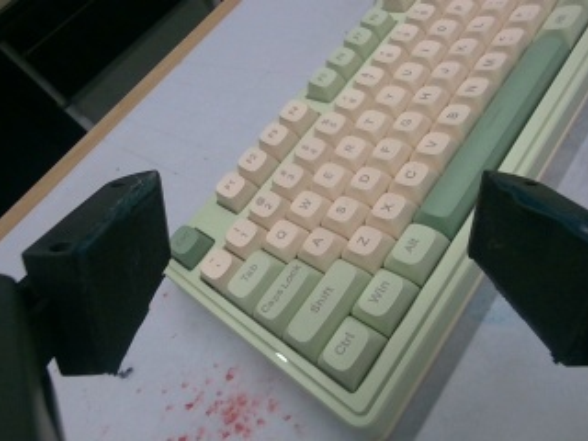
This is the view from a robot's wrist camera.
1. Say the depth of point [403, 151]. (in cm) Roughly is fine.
19
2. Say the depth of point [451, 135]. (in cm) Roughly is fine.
18
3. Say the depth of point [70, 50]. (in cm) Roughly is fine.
145
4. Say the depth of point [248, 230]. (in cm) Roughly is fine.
19
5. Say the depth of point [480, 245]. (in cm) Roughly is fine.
10
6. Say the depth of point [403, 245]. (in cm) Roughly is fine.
16
